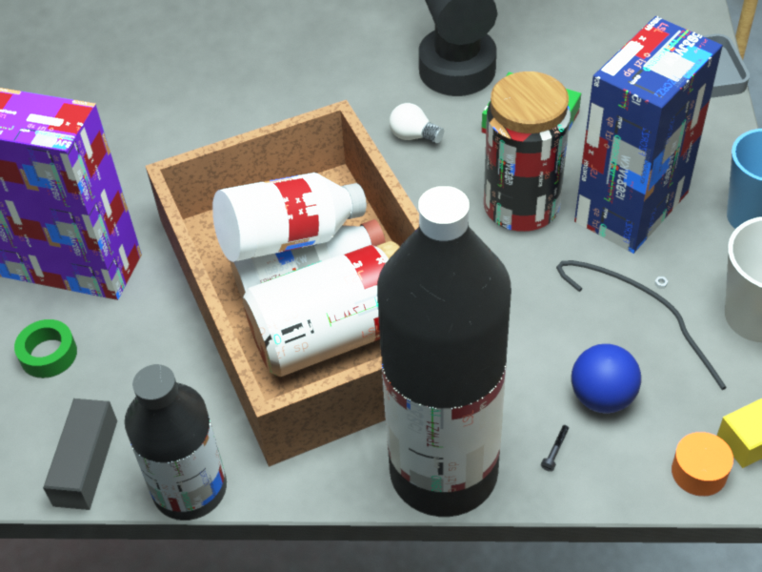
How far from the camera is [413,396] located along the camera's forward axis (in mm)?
796

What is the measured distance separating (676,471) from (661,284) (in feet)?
0.642

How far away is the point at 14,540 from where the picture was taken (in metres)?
1.966

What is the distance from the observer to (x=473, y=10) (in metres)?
1.144

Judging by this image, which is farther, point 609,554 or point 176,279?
point 609,554

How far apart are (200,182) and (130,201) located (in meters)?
0.090

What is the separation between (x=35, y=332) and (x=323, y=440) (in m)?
0.279

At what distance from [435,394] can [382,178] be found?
31.8 cm

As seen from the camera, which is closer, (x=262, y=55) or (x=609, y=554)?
(x=262, y=55)

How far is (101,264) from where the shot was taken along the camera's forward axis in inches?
40.58

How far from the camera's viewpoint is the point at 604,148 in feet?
3.323

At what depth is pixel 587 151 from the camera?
1.030 metres

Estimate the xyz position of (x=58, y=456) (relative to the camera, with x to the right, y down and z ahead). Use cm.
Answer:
(-25.6, 13.5, 92.9)

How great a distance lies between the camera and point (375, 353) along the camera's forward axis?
3.334 ft

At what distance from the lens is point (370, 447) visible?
0.960m

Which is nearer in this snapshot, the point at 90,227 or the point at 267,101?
the point at 90,227

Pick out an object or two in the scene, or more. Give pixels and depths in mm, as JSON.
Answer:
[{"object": "block", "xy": [80, 454], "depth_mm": 929}]

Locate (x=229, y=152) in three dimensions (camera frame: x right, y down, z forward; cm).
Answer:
(-14.1, -12.4, 108.7)
